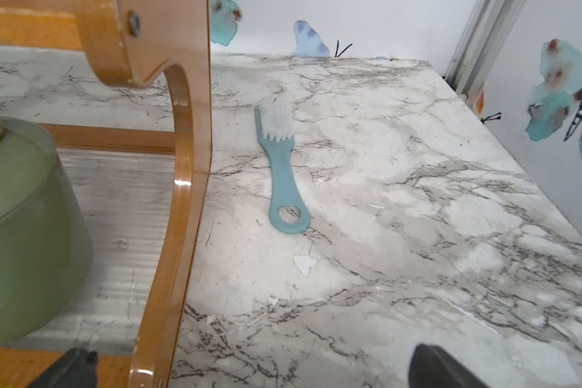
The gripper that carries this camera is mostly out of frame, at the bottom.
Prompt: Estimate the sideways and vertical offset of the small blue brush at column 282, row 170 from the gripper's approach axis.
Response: 1.2 inches to the right, 1.4 inches down

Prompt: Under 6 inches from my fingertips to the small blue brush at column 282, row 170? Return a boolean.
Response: false

